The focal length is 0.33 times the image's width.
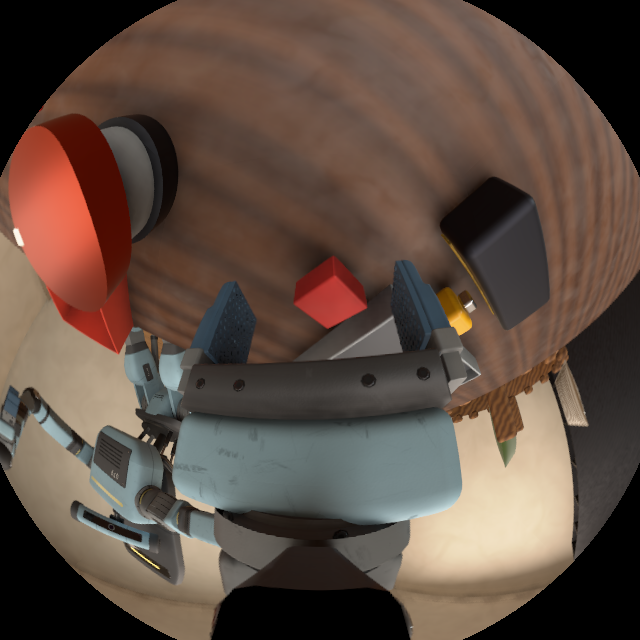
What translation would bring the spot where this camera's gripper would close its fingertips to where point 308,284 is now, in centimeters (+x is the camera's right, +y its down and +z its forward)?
(-0.6, -0.8, 2.0)

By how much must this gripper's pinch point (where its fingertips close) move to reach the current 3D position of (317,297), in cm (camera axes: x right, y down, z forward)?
(0.0, 0.1, 1.6)

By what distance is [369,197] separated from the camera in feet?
0.412

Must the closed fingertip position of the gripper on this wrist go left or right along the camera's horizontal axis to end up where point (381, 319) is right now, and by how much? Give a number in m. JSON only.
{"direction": "right", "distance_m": 0.055}

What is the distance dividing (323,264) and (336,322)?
4.7 centimetres

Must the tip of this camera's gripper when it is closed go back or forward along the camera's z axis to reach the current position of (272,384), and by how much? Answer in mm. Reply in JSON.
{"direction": "back", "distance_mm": 65}

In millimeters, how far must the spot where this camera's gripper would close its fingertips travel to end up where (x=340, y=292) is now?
20

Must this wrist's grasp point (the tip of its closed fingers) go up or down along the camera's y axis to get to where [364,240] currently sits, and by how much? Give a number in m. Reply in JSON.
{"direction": "up", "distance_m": 0.044}

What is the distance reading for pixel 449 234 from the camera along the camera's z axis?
11.9 cm

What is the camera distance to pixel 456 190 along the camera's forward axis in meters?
0.112

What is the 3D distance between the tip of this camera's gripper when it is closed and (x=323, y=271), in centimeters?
2.3

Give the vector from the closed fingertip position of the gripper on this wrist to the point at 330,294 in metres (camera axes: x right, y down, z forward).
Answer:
(0.009, 0.000, 0.014)

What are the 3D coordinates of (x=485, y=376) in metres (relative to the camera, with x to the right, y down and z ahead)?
(0.386, 0.132, 0.374)

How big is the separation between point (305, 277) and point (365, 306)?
5.0cm

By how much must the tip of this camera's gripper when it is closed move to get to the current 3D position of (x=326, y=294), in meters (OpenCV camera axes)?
(0.006, 0.000, 0.014)

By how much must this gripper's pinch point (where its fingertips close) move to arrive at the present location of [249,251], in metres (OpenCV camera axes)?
(-0.056, -0.039, 0.030)

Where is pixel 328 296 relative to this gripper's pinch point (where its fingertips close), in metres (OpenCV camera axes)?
(0.008, 0.001, 0.015)

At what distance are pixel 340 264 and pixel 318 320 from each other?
0.153ft

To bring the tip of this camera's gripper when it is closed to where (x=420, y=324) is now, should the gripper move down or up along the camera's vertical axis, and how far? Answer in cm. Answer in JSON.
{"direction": "down", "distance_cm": 1.9}

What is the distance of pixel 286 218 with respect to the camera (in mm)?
139
